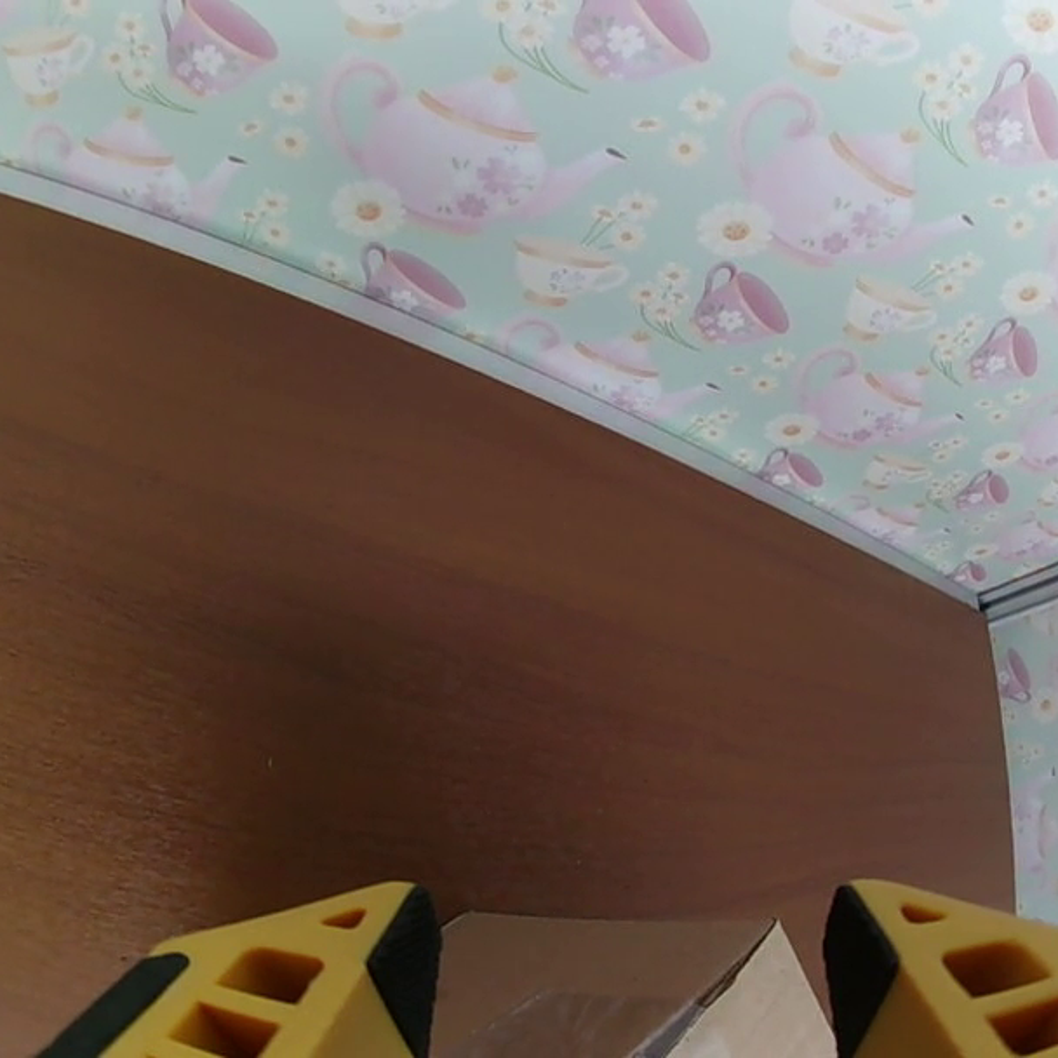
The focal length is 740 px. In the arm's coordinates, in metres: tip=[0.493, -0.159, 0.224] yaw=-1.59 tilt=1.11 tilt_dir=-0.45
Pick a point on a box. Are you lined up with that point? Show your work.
Box: at (710, 1001)
Where the gripper would land if it went straight down: (283, 866)
Error right in the image ≈ 0.062 m
Error up in the image ≈ -0.027 m
Image right, in the arm's axes = (cos(yaw), sin(yaw)) = (cos(-1.59), sin(-1.59)) = (-0.019, -1.000)
Image up, in the arm's axes = (-sin(yaw), cos(yaw)) = (1.000, -0.019)
Move = error right * image right + error up * image up = 0.062 * (-0.019, -1.000) + (-0.027) * (1.000, -0.019) = (-0.028, -0.061) m
Target = tip + move = (0.493, -0.159) + (-0.028, -0.061) = (0.465, -0.220) m
Length of the move = sqrt((-0.028)^2 + (-0.061)^2) = 0.067 m
Lined up (within 0.02 m)? 0.067 >= 0.02, so no
